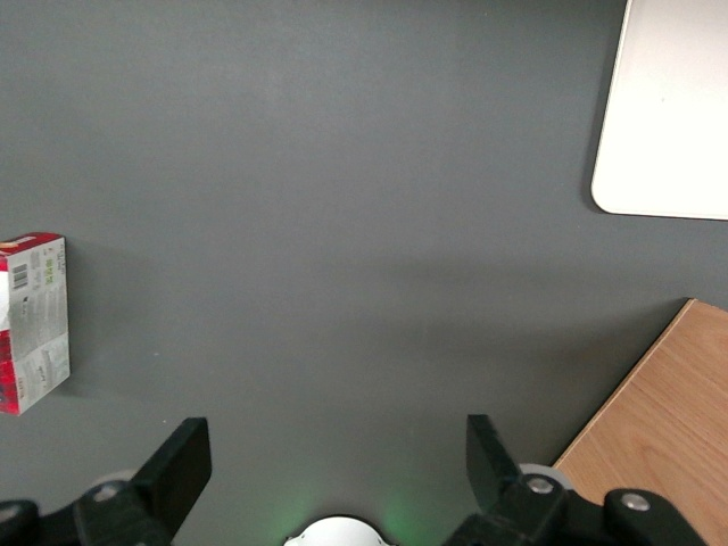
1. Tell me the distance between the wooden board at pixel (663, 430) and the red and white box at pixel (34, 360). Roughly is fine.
79 cm
